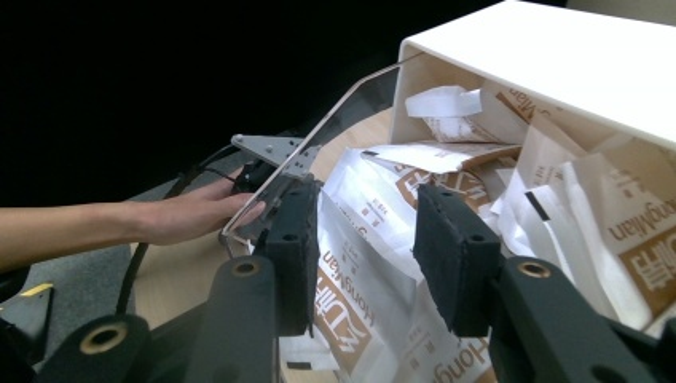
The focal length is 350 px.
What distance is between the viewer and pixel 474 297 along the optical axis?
0.073 m

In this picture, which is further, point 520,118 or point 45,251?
point 45,251

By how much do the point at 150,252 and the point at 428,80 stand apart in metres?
0.414

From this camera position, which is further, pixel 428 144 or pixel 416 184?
pixel 428 144

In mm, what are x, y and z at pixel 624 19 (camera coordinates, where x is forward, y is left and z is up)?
(130, -108, 64)

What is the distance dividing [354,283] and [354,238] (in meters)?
0.018

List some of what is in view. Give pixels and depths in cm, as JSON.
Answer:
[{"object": "white packet", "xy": [359, 264], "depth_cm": 13.9}]

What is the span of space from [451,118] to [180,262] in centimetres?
37.8

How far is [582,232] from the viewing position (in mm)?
99

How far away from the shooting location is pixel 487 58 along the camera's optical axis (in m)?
0.128

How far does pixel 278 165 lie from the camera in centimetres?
31.6

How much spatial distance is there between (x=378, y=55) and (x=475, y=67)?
734 mm

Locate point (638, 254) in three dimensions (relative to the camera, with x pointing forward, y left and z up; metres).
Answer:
(0.100, -0.087, -0.018)

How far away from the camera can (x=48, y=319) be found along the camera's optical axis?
4.060ft

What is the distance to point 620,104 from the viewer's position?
94mm

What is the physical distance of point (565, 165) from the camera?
10.1 centimetres

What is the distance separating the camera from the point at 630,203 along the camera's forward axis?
0.107 metres

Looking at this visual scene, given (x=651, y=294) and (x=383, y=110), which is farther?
(x=383, y=110)
